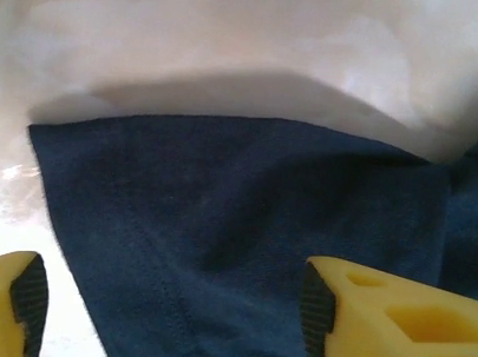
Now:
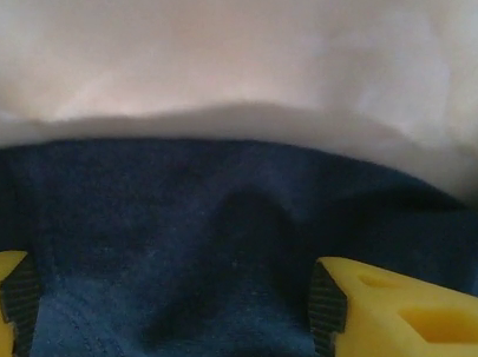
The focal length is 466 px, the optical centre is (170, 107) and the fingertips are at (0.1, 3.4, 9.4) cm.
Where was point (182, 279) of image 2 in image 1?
[228, 223]
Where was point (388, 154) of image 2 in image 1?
[374, 128]
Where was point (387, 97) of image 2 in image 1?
[365, 81]
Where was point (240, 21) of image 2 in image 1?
[254, 28]
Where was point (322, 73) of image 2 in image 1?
[315, 63]
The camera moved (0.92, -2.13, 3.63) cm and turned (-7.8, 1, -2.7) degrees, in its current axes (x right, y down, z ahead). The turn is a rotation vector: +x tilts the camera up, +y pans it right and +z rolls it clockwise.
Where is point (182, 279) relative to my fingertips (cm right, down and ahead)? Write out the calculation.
Match in image 1: (228, 223)
Lens distortion: small
With the camera's turn undone = (228, 223) rotated by (7.8, -1, 2.7) degrees = (215, 160)
Parallax in y = 160 - 279 = -119 px
Pixels from centre = 160 - 107 = 53 px
Depth = (focal length × move down - pixels from centre × move ahead) / parallax = (466 × (-2.13) - 53 × 3.63) / (-119) = (-992.58 - 192.39) / (-119) = -1184.97 / (-119) = 10.0 cm
Right of the camera = (x - centre x) × depth / focal length = (182 - 170) × 10.0 / 466 = 0.3 cm
Down from the camera = (y - centre y) × depth / focal length = (279 - 107) × 10.0 / 466 = 3.7 cm
From the fingertips = (right, down, depth) - fingertips = (0.3, 3.7, 10.0) - (0.1, 3.4, 9.4) = (0.2, 0.3, 0.6) cm
Between the fingers? yes
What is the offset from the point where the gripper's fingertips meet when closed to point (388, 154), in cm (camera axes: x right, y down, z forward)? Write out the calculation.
Match in image 1: (374, 128)
Lens distortion: small
With the camera's turn undone = (374, 128) rotated by (7.8, -1, 2.7) degrees = (365, 74)
Parallax in y = 74 - 154 = -80 px
Pixels from centre = 74 - 107 = -33 px
Depth = (focal length × move down - pixels from centre × move ahead) / parallax = (466 × (-2.13) - (-33) × 3.63) / (-80) = (-992.58 - (-119.79)) / (-80) = -872.79 / (-80) = 10.9 cm
Right of the camera = (x - centre x) × depth / focal length = (388 - 170) × 10.9 / 466 = 5.1 cm
Down from the camera = (y - centre y) × depth / focal length = (154 - 107) × 10.9 / 466 = 1.1 cm
From the fingertips = (right, down, depth) - fingertips = (5.1, 1.1, 10.9) - (0.1, 3.4, 9.4) = (5.0, -2.3, 1.5) cm
Between the fingers? no
